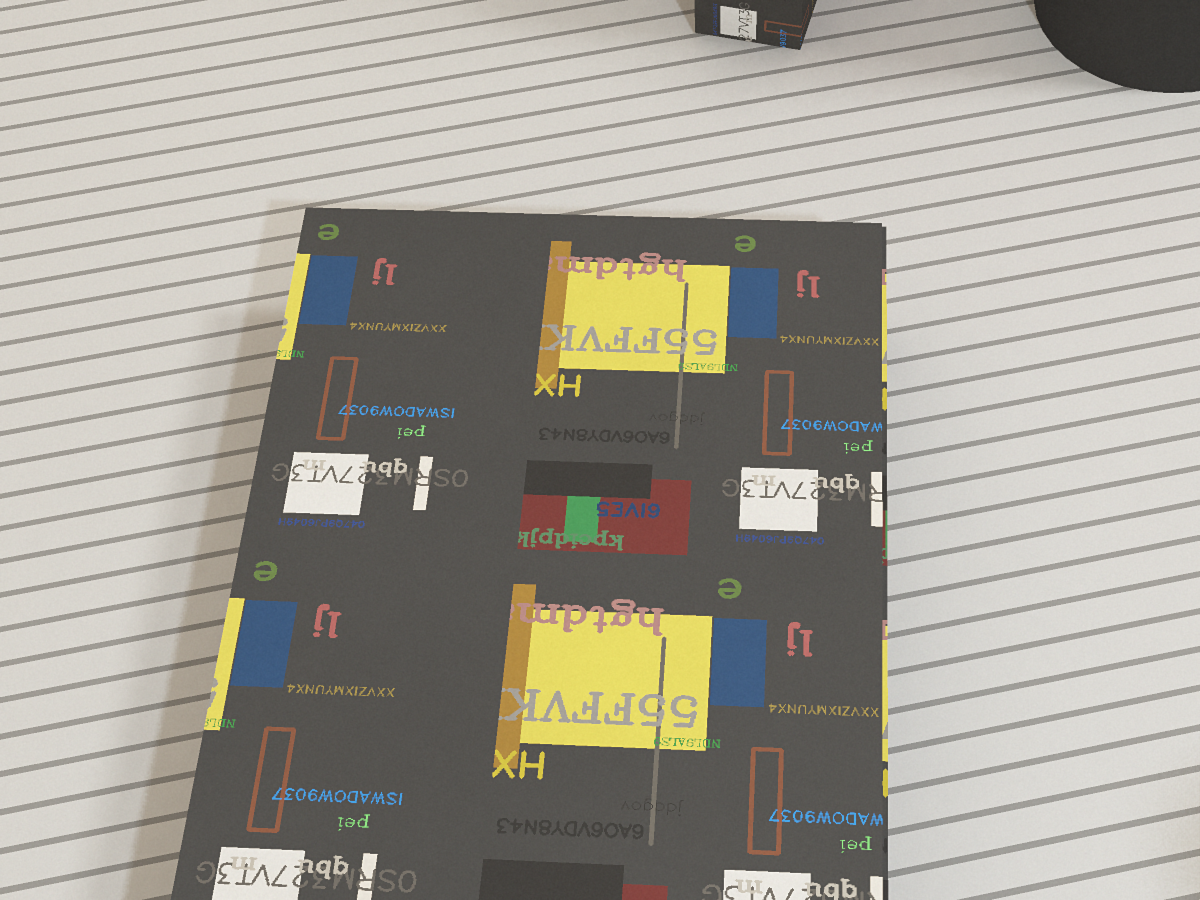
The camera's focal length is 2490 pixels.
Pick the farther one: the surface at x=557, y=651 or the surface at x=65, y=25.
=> The surface at x=65, y=25
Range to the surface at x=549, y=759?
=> 43.7 cm
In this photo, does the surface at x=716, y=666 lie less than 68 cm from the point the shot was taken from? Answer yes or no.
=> Yes
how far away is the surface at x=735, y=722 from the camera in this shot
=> 44.0 cm
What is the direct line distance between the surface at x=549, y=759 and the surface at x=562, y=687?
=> 1.5 cm
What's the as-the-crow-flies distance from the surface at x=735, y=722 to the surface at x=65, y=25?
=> 27.1 cm
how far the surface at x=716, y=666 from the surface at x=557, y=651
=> 2.9 cm
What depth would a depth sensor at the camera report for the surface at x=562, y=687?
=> 44.6 cm
